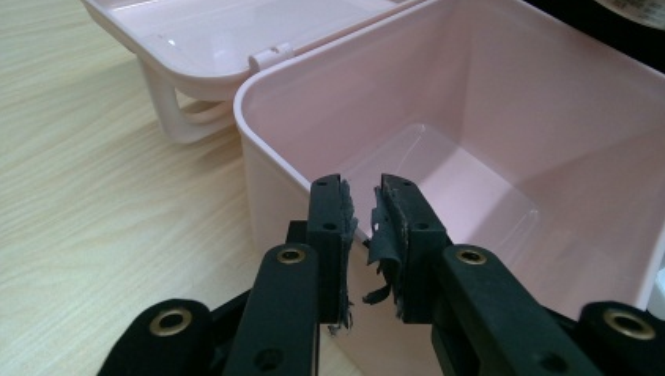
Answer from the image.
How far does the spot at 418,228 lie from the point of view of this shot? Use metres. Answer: 0.079 metres
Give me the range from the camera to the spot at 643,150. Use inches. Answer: 8.5 inches
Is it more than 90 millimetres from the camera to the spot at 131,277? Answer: Yes
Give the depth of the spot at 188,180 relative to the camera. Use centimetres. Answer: 25.6 centimetres
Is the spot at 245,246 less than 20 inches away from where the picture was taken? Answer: Yes
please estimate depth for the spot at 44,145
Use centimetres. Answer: 25.3 centimetres
